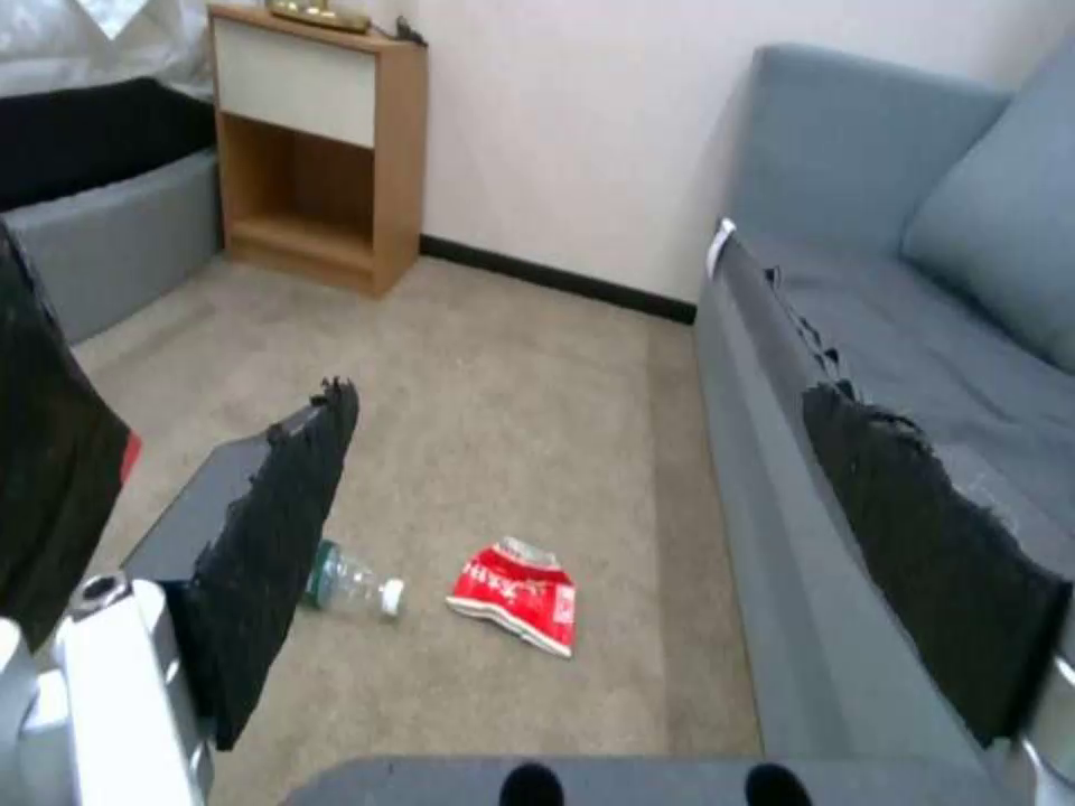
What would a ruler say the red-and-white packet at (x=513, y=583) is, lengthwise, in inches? About 6.1 inches
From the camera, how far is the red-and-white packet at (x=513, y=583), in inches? About 28.9 inches
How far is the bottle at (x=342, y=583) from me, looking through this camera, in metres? About 0.681 metres
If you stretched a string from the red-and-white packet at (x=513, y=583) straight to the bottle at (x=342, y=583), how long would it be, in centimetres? About 21.9 centimetres
